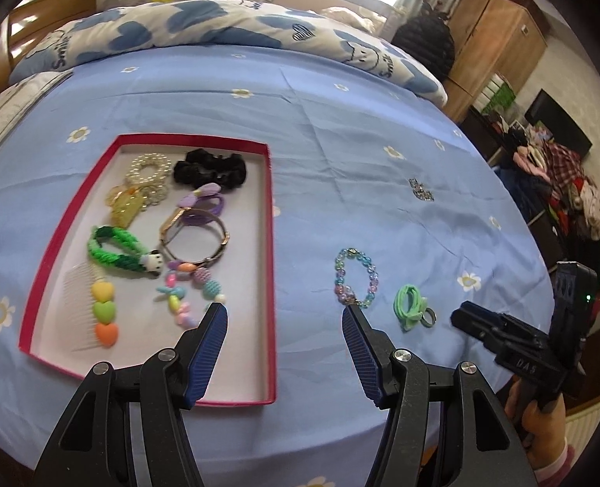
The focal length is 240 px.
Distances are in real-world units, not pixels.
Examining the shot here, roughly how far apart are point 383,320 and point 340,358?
0.066 m

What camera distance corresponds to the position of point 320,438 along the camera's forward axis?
141 mm

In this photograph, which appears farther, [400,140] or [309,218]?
[400,140]

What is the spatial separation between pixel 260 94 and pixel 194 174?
29.8 centimetres

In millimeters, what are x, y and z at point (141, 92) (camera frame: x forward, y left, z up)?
(335, 315, 313)

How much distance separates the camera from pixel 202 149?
26.3cm

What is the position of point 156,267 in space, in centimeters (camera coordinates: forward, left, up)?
(17.9, 12.2, -2.0)

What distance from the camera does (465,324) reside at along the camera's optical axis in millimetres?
181

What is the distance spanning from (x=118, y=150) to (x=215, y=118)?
0.167 m

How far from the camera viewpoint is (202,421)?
0.128m

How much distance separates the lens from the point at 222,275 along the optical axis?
20.4 centimetres

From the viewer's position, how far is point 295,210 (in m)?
0.278

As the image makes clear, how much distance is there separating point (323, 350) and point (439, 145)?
2.364ft

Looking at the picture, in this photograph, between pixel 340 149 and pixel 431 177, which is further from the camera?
pixel 431 177

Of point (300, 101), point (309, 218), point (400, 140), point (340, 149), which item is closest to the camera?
point (309, 218)

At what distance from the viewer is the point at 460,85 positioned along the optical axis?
1519 millimetres

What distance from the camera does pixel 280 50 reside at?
643 millimetres

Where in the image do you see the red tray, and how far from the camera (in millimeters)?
(250, 263), 220 millimeters
